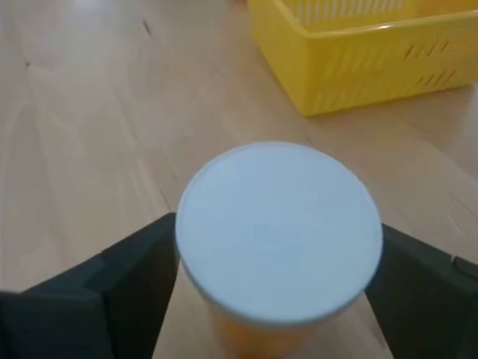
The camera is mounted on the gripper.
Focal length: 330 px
The white cap located at <279, 225> stays where it is. Does the yellow basket located at <358, 53> need to move up or down in the image to get there? Format: JSON
Answer:
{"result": "down"}
Does the white cap located at <279, 225> appear to the left or to the right of the yellow basket located at <358, 53> in the frame? Format: JSON
Answer:
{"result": "left"}
Destination is the white cap located at <279, 225>. Moving the yellow basket located at <358, 53> there: closer to the camera or farther from the camera? Format: JSON
Answer:
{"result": "closer"}
